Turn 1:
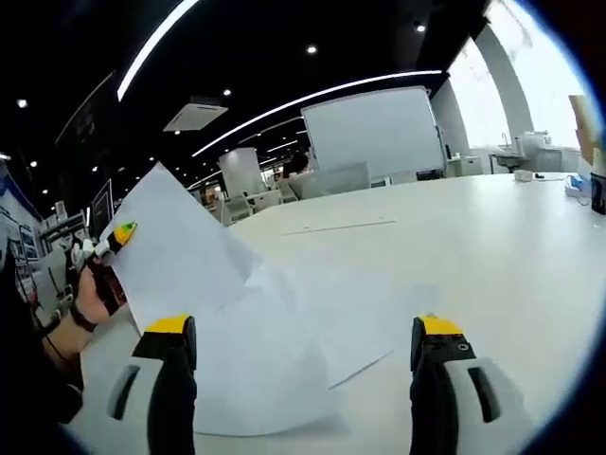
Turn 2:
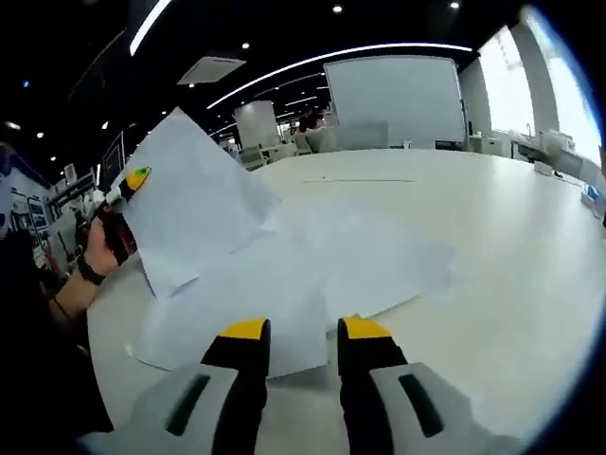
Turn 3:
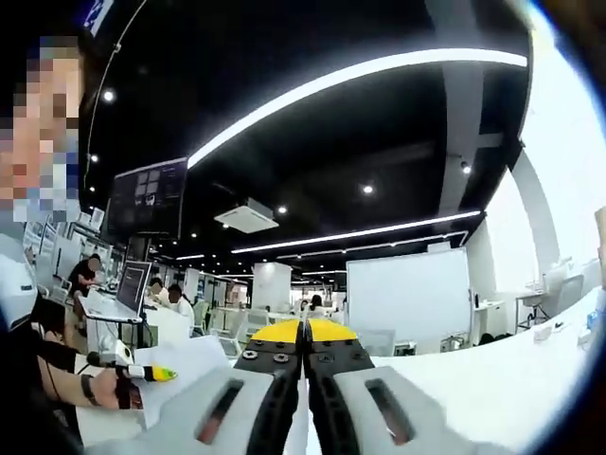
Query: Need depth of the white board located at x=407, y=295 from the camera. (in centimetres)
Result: 114.2 centimetres
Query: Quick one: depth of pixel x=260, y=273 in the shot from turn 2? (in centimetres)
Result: 20.6 centimetres
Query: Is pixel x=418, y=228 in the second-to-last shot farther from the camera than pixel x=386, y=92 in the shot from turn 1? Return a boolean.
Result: false
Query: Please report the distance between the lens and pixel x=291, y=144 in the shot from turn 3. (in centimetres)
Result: 248.9 centimetres
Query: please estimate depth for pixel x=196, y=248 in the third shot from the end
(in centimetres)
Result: 26.4 centimetres
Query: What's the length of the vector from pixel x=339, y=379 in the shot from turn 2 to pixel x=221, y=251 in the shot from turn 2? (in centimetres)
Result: 21.8 centimetres
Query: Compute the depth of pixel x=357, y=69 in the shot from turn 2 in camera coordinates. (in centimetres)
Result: 92.1 centimetres
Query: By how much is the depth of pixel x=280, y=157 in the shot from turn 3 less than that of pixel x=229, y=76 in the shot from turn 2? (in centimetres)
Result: 51.3 centimetres
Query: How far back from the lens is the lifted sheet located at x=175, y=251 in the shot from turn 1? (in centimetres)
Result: 25.5 centimetres
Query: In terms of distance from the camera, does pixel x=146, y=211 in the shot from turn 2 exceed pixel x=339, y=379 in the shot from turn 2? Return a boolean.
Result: true
